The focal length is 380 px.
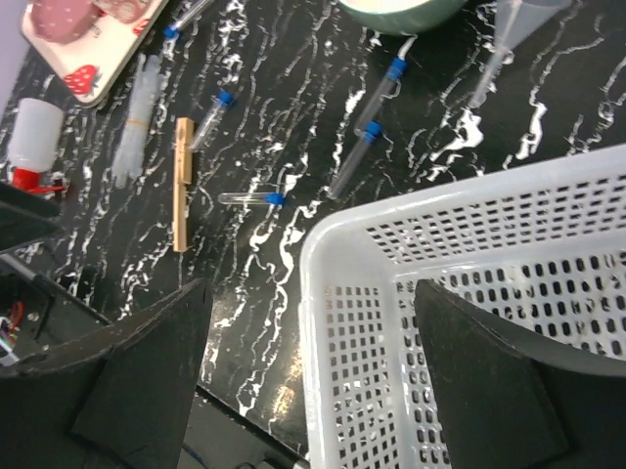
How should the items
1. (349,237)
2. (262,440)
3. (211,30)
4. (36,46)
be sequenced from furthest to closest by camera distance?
(36,46)
(211,30)
(262,440)
(349,237)

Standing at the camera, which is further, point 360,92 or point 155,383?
point 360,92

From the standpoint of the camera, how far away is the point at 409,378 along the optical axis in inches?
13.14

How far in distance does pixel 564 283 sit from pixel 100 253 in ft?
1.851

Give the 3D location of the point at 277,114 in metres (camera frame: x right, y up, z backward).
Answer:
(-0.047, 0.146, -0.452)

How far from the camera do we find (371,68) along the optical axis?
1.340ft

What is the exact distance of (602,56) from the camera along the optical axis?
0.317 meters

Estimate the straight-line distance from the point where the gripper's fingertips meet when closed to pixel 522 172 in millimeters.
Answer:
162

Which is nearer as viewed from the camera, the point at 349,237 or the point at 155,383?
the point at 155,383

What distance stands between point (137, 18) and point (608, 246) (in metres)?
0.680

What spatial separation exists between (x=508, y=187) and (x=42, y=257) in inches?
26.46

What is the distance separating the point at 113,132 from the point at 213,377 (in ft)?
1.316

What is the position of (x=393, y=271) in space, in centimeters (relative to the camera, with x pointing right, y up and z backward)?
(7.0, -3.0, -34.9)

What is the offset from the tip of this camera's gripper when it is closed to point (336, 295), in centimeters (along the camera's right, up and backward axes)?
(1.7, -2.4, -14.6)

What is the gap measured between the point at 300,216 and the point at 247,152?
0.369 feet

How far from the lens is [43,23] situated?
2.256 feet

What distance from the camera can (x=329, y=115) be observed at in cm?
42.1

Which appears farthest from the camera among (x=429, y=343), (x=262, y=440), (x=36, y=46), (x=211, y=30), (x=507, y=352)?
(x=36, y=46)

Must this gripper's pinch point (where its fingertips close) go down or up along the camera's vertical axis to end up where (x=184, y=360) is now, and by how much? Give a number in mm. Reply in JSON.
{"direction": "down", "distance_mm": 18}

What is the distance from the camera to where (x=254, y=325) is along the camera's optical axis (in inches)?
16.45

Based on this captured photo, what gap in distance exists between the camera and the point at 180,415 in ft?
0.373

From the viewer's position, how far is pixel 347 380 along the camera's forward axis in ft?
0.938

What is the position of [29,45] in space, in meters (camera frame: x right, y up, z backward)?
(-0.557, 0.375, -0.736)

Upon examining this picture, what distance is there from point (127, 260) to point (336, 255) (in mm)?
356

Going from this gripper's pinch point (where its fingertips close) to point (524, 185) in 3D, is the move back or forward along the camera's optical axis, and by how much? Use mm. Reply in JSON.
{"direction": "forward", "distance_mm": 82}

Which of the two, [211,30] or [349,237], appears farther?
[211,30]

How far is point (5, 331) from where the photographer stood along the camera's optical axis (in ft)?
2.009
